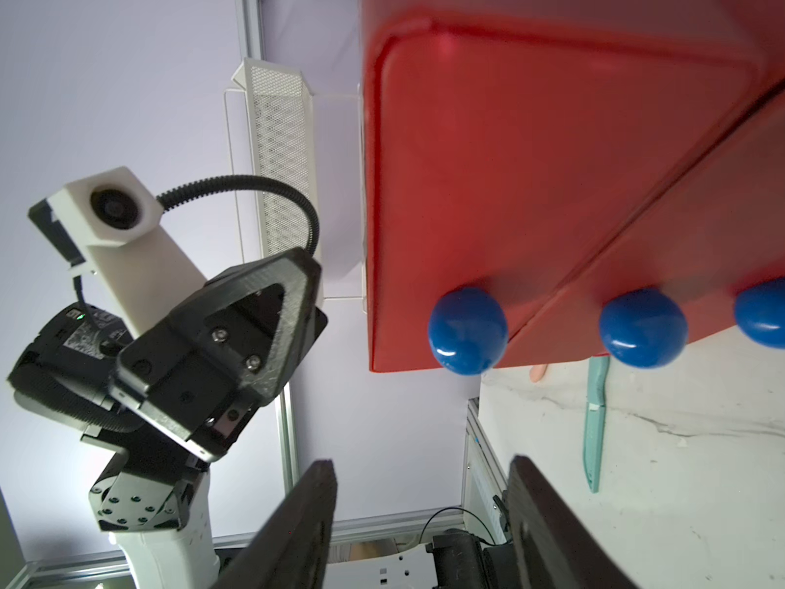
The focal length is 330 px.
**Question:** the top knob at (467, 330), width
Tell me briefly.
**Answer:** 2.9 cm

